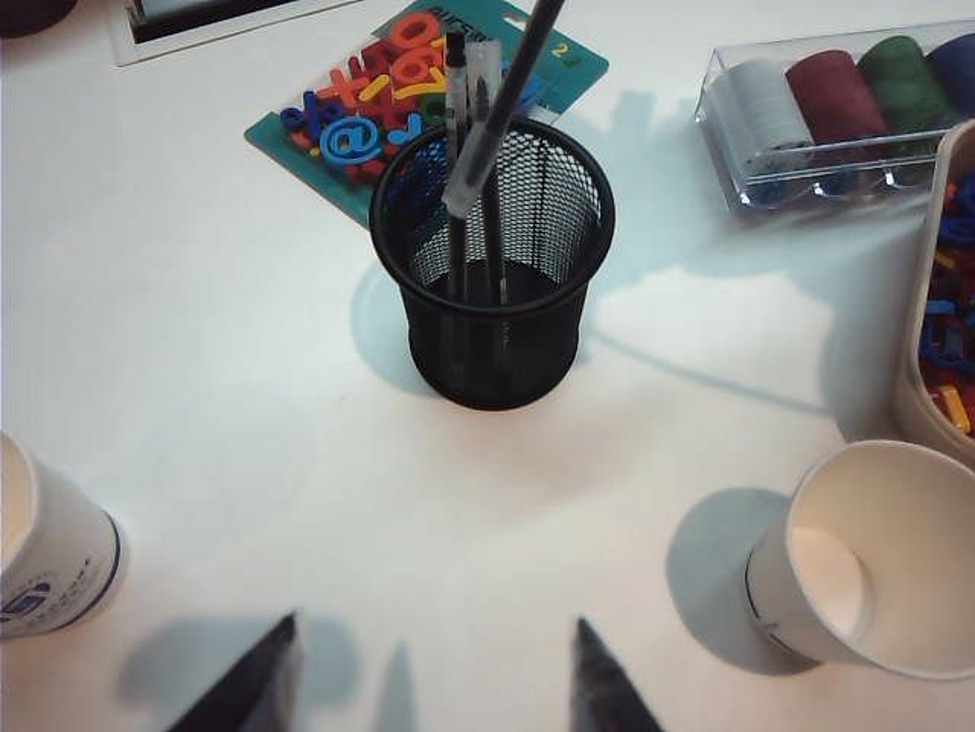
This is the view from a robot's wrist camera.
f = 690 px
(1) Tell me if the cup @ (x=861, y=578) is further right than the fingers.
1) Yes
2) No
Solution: 1)
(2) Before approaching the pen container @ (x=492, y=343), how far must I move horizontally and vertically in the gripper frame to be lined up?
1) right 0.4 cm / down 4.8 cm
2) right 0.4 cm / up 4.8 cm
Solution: 1)
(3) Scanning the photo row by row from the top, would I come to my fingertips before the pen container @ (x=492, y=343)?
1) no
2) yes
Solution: 1)
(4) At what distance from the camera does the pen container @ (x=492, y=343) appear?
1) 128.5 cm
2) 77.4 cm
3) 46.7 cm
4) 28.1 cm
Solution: 4)
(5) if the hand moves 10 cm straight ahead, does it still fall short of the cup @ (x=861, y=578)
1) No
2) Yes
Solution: 2)
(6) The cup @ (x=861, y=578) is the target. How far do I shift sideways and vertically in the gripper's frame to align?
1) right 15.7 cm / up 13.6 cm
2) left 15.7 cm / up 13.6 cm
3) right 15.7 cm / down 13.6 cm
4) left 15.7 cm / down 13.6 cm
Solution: 3)
